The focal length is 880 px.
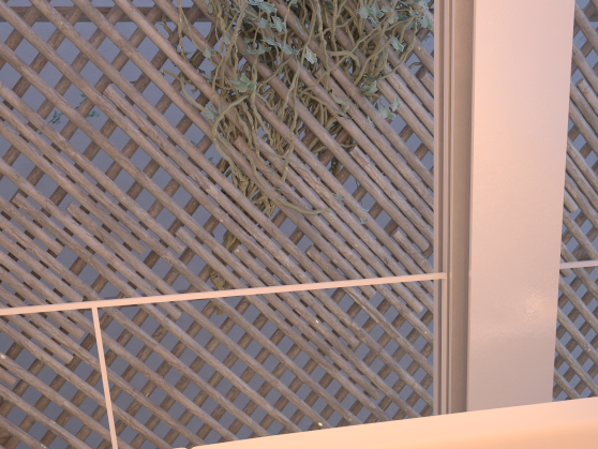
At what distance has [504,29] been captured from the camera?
4.61ft

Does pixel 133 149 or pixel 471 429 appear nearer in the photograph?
pixel 471 429

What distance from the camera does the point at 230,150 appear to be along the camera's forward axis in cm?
290

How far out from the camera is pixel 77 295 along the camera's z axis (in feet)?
9.05

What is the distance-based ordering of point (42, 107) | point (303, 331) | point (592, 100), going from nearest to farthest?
point (42, 107), point (303, 331), point (592, 100)

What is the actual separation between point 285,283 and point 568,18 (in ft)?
5.48

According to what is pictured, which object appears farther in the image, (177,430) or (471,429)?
(177,430)

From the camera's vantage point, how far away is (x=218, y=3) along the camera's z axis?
2846mm

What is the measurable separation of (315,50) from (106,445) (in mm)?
1352

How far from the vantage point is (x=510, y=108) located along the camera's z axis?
1413mm

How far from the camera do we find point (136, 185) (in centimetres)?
287

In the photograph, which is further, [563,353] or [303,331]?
[563,353]

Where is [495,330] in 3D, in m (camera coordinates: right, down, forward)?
(0.31, 0.16, 1.43)

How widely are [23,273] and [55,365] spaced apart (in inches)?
10.9

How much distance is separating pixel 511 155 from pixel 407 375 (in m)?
1.81

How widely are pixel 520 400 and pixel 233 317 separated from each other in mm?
1582

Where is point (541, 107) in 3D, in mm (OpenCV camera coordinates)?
(354, -157, 1424)

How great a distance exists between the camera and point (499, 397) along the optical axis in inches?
56.5

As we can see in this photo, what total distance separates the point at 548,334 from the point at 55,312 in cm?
171

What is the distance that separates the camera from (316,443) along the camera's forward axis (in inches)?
41.0

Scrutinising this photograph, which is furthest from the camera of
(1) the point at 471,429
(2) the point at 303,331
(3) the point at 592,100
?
(3) the point at 592,100

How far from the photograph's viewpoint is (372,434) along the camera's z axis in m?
1.06

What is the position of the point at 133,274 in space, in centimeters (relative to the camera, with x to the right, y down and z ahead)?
(-50, 15, 281)
